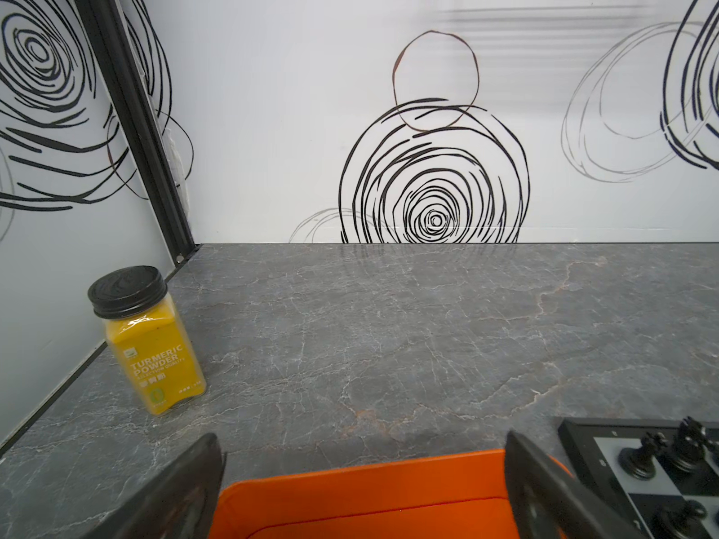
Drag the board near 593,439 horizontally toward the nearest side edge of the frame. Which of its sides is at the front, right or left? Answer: Right
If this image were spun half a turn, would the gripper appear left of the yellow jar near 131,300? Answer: Yes
